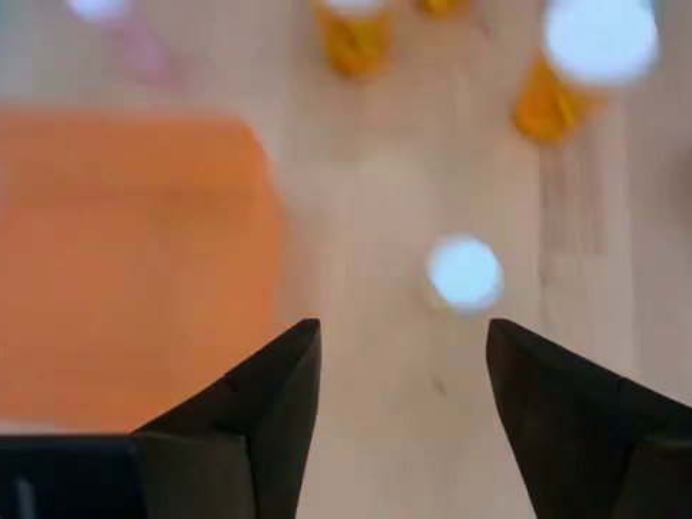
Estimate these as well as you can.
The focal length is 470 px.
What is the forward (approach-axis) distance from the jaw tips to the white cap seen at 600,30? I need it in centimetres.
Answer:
approx. 12.0 cm
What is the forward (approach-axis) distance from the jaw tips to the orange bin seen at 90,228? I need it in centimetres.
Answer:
approx. 15.0 cm
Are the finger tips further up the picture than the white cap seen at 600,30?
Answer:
no
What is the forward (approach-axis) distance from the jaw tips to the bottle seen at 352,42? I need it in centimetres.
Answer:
approx. 16.6 cm
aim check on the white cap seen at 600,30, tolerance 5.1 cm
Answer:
no
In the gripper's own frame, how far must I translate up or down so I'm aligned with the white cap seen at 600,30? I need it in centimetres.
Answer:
up by 8.1 cm
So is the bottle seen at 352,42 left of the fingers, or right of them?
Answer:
left
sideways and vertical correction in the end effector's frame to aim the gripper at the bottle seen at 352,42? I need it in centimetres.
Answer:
left by 1.4 cm, up by 8.1 cm
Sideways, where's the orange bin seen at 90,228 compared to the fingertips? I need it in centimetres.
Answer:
left by 15.9 cm
